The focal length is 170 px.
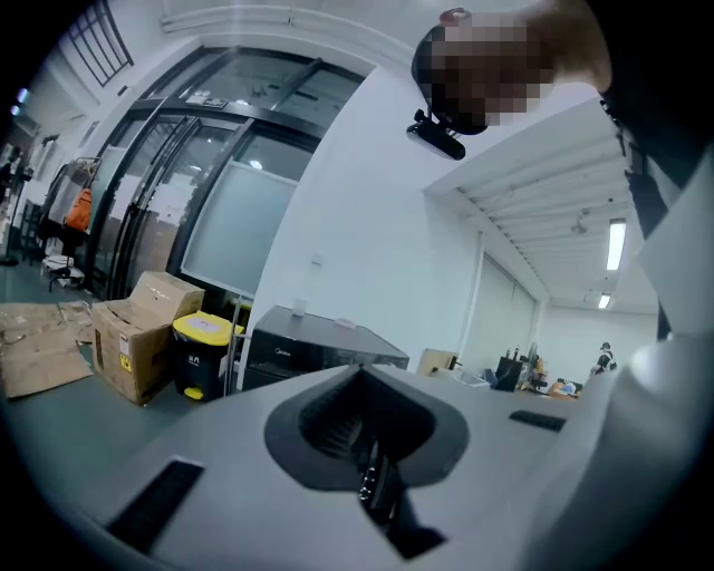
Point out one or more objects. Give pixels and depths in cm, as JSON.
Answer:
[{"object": "yellow lid", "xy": [204, 327], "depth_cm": 77.9}]

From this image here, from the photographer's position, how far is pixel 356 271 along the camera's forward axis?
4.454 feet

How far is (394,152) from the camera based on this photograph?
57.70 inches

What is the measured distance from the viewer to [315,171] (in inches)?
47.44

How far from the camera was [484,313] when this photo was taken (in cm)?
224.1

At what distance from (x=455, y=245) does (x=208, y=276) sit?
101.05 inches

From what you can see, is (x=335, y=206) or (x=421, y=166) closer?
(x=335, y=206)

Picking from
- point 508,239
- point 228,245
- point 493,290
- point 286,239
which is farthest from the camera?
point 493,290

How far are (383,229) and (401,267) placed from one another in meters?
0.378

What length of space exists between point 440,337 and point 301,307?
5.144ft

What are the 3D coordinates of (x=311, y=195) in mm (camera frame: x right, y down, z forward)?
(-372, -698, 1218)

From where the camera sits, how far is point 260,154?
4.426ft

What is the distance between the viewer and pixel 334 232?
1289mm

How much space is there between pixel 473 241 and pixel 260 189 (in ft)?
8.259

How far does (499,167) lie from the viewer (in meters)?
1.122

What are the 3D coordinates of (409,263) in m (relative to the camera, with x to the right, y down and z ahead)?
(0.481, -0.188, 1.538)

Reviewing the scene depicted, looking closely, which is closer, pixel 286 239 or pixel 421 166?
pixel 286 239

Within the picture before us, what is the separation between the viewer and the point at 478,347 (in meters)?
2.208
